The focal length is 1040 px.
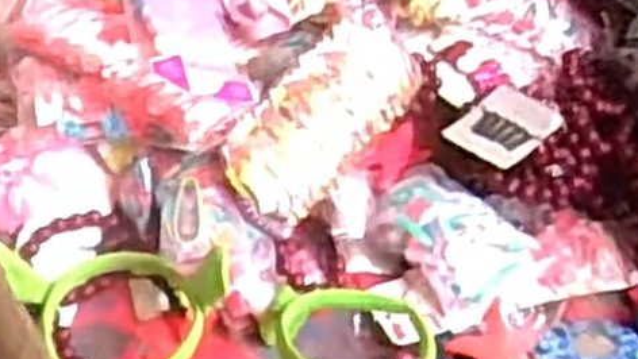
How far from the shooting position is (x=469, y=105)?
949 mm

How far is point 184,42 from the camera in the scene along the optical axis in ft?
2.769

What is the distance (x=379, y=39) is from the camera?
96.5cm

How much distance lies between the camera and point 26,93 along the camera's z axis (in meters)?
0.833

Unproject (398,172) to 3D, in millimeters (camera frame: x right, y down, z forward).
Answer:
(68, -7, 937)

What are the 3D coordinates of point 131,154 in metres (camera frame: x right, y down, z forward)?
(-0.157, -0.020, 0.862)

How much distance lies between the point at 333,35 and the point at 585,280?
0.989 ft

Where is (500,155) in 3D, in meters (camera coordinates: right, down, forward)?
(0.148, -0.021, 0.886)

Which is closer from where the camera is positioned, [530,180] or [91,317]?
[91,317]

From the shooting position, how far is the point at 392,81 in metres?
0.956

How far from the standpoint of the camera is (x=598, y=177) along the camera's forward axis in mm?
968

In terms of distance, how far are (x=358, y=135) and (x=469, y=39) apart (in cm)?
18.9

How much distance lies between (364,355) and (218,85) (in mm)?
246

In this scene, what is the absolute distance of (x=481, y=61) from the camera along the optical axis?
1003 millimetres

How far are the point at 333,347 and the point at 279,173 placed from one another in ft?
0.486

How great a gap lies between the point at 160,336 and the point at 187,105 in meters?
0.187

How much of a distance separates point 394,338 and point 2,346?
1.216 feet

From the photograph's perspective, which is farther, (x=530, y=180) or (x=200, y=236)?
(x=530, y=180)

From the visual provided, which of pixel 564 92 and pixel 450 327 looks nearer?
pixel 450 327

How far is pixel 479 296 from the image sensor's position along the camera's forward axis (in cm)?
87.1

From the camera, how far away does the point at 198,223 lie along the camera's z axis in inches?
32.51
